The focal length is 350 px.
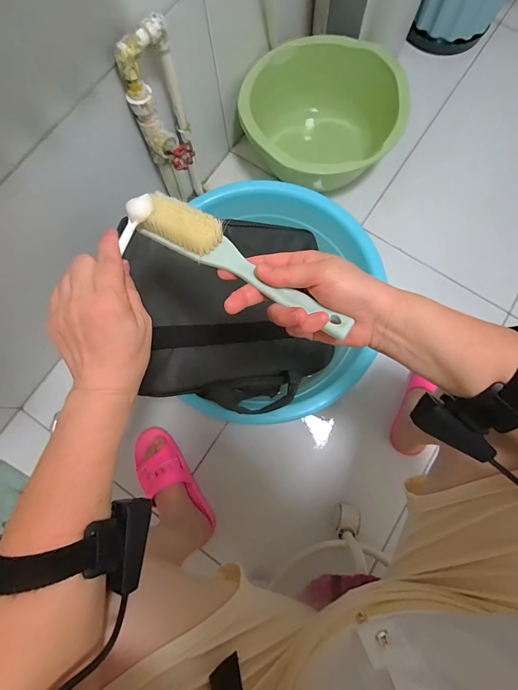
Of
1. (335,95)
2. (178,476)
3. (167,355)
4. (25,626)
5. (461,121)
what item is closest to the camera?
(25,626)

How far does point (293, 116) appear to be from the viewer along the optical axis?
0.81 meters

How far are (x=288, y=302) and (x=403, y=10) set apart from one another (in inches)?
34.12

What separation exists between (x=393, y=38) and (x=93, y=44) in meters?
0.70

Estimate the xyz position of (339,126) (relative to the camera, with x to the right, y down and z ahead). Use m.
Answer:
(0.200, -0.540, 0.826)

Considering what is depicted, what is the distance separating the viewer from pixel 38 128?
453mm

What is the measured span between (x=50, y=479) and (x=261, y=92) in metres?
0.83

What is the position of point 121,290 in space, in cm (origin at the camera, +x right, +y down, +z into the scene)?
(-11.5, -4.6, 29.2)

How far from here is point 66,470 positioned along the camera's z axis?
263 mm

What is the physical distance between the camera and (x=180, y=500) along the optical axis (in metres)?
0.66

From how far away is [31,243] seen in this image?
528mm

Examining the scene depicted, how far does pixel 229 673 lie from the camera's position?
1.095 feet

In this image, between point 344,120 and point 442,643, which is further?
point 344,120

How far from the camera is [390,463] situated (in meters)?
0.78

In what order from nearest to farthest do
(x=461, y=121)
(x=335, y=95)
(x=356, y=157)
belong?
(x=335, y=95), (x=356, y=157), (x=461, y=121)

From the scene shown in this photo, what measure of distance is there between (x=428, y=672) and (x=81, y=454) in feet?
0.92

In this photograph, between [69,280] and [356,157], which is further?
[356,157]

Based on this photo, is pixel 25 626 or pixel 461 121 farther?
pixel 461 121

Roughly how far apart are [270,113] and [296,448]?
79.9 cm

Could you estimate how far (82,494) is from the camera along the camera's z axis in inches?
10.34

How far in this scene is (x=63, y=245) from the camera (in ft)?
1.83

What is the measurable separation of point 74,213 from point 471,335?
574 millimetres

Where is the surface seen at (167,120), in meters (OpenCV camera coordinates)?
(-0.168, -0.413, 0.621)
